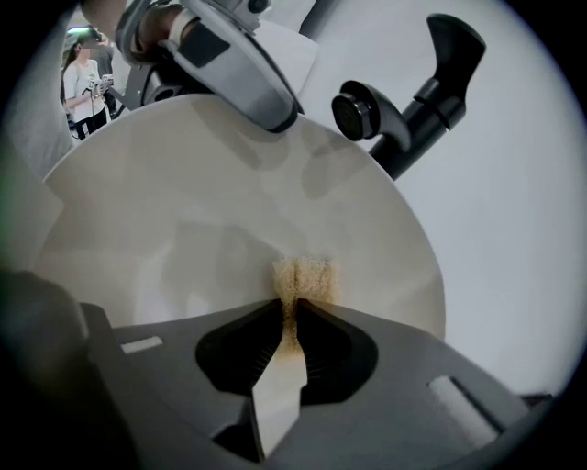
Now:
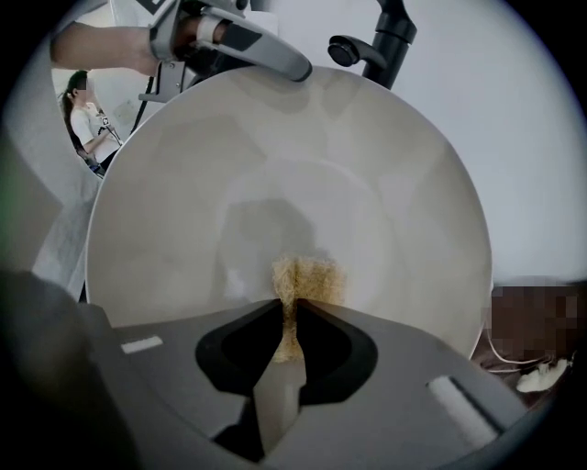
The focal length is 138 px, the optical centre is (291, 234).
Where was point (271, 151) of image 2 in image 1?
[210, 221]
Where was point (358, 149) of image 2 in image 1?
[324, 248]
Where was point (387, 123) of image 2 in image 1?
[374, 227]
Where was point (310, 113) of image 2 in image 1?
[279, 184]
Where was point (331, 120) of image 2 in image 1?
[303, 201]
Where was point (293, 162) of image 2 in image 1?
[234, 245]
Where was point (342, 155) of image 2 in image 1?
[300, 252]
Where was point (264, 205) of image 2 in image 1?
[185, 285]
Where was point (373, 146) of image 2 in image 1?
[345, 249]
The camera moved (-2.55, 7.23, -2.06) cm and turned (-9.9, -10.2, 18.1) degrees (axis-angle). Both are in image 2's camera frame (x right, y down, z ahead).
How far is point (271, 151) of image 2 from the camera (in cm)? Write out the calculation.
In image 1: (210, 221)
Lens distortion: too large to triangulate
Depth: about 12.5 cm
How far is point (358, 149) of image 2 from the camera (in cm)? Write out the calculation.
In image 1: (324, 248)
Lens distortion: too large to triangulate
Depth: about 12.7 cm
